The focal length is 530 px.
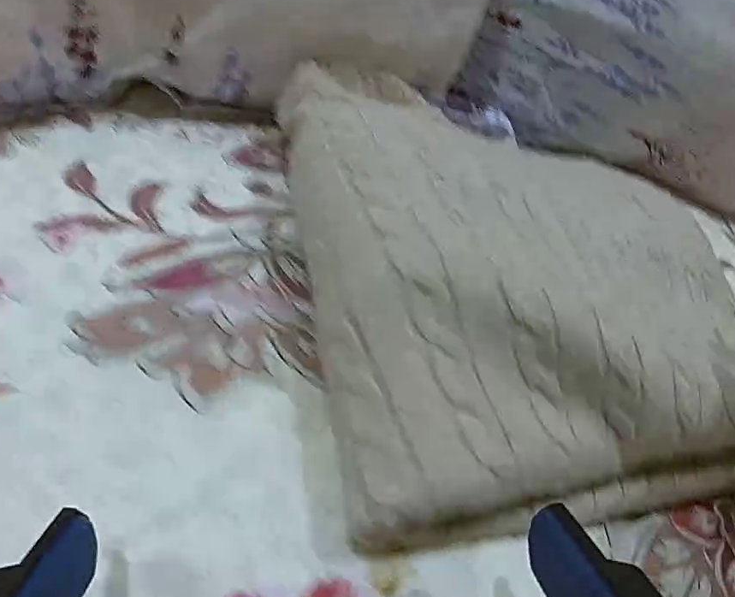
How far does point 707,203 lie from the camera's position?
47.5 centimetres

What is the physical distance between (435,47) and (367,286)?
23.0 centimetres

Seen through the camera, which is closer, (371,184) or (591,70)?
(371,184)

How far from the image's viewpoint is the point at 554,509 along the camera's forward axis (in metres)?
0.102

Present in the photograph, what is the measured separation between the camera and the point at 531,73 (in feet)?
1.206

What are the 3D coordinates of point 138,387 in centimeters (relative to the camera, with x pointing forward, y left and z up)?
(16.0, 7.6, -2.8)

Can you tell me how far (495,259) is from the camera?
0.182m

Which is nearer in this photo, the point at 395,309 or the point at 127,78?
the point at 395,309

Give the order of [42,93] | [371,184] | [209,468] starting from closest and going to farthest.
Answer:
[209,468] → [371,184] → [42,93]

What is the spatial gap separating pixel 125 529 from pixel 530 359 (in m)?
0.136

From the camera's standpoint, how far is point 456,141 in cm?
23.4

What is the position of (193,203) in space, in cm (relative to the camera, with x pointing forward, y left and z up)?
(23.7, 8.1, 4.6)

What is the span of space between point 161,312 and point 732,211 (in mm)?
578

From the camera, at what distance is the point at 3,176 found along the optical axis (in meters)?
0.214

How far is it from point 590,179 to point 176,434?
0.233 m

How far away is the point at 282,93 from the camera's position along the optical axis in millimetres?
285

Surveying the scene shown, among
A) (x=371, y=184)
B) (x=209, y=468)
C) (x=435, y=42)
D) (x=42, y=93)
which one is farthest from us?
(x=435, y=42)

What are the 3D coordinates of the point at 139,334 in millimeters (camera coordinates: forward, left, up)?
(176, 82, -12)

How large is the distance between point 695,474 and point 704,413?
0.032m

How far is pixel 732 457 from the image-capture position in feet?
0.650

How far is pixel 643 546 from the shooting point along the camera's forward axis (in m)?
0.170

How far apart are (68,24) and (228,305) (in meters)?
0.194

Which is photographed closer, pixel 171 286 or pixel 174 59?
pixel 171 286
